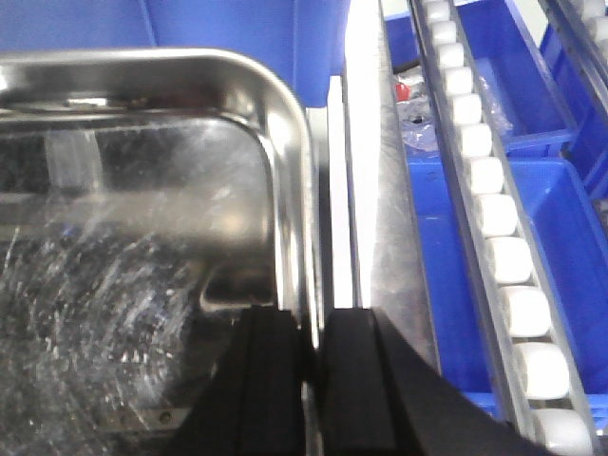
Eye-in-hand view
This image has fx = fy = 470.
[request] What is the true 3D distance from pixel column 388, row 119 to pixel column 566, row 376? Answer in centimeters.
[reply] 18.4 cm
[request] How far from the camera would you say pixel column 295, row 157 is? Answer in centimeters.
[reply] 17.6 cm
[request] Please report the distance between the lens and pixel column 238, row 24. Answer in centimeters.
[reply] 30.8 cm
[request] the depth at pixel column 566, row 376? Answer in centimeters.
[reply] 24.2 cm
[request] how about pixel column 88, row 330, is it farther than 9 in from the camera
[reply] nope
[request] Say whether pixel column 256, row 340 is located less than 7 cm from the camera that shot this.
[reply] nope
